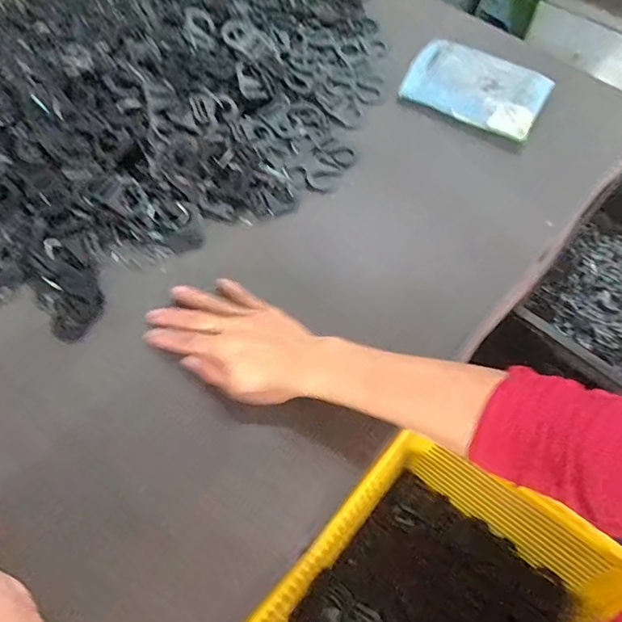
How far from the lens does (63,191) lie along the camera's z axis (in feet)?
1.645

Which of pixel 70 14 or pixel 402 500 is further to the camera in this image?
pixel 70 14

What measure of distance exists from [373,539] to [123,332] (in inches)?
12.10

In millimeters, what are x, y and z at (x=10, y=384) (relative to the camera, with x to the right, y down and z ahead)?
(-259, 63, 433)

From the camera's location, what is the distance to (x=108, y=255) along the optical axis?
497 mm

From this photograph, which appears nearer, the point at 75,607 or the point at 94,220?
the point at 75,607

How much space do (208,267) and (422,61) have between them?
1.240 ft

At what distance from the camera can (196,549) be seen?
1.216 ft

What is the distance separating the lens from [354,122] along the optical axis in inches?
23.99

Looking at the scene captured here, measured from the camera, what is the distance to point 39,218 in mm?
490

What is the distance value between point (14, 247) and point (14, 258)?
0.034 feet

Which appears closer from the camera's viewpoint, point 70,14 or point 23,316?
point 23,316

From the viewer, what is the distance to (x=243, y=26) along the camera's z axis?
0.628m

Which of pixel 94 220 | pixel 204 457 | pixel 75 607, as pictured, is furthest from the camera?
pixel 94 220

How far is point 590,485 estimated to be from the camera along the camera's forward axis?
12.62 inches

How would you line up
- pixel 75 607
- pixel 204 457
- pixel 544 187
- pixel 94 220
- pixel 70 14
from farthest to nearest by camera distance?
pixel 70 14 > pixel 544 187 > pixel 94 220 > pixel 204 457 > pixel 75 607

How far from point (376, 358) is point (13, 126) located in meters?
0.458

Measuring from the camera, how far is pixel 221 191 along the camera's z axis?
0.532 m

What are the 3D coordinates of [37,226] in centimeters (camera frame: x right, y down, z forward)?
(-26.6, -8.2, 48.8)

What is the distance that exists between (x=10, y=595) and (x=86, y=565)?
1.90 inches

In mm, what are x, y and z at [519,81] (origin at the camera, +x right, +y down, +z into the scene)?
(258, -284, 623)

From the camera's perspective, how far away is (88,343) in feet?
1.501

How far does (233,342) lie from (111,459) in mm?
134
